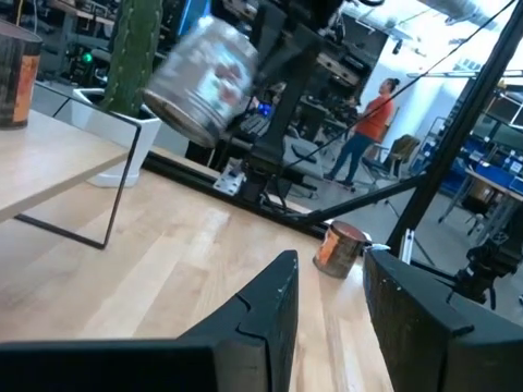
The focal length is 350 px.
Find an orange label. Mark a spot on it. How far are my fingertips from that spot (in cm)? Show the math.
Where the fingertips would meet: pixel (328, 261), depth ≈ 11.0 cm
Orange label: pixel (29, 60), depth ≈ 32.7 cm
Forward = object depth - fingertip depth = 32.7 - 11.0 = 21.7 cm
Right of the fingertips ≈ -25.9 cm
Down from the fingertips ≈ -15.0 cm
Straight-line distance = sqrt(forward^2 + right^2 + down^2) = sqrt(21.7^2 + (-25.9)^2 + (-15.0)^2) = 37.0 cm
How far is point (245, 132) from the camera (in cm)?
109.9
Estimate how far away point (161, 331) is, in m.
0.39
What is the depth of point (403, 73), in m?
5.31
